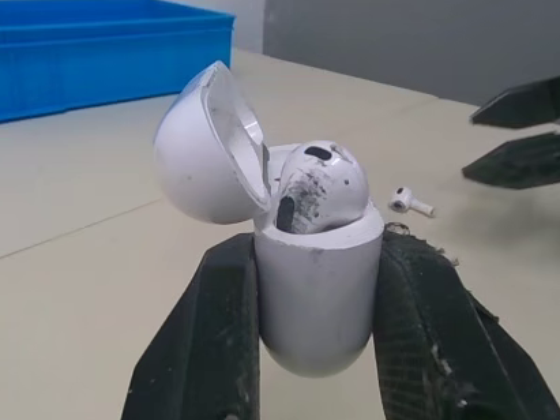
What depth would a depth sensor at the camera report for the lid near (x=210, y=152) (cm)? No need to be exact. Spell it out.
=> Seven centimetres.
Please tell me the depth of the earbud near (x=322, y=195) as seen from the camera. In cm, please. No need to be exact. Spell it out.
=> Eight centimetres.
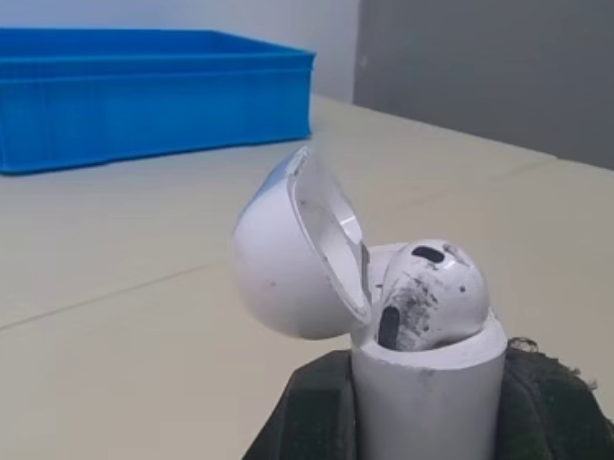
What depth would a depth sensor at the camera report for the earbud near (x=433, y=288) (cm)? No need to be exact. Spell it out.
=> Eight centimetres.
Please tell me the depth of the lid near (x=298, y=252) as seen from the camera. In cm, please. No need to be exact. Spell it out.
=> Eight centimetres.
